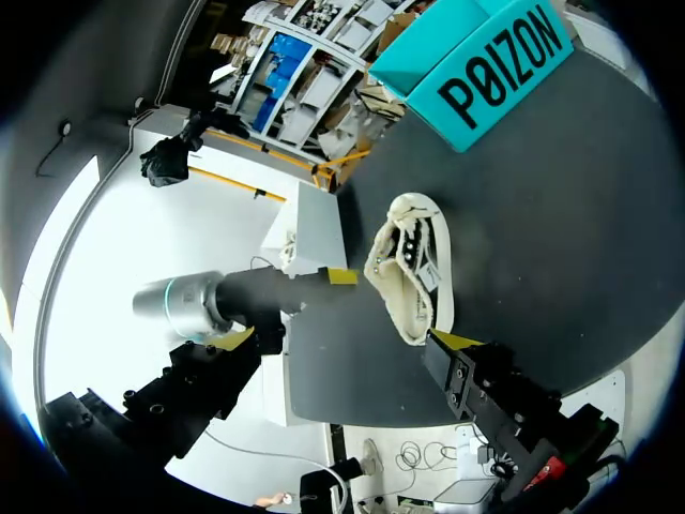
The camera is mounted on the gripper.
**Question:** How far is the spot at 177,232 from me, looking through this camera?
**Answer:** Around 4.7 feet.

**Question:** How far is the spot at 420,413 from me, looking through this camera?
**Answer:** Around 0.9 feet.

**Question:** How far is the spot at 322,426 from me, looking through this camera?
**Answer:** Around 4.7 feet.

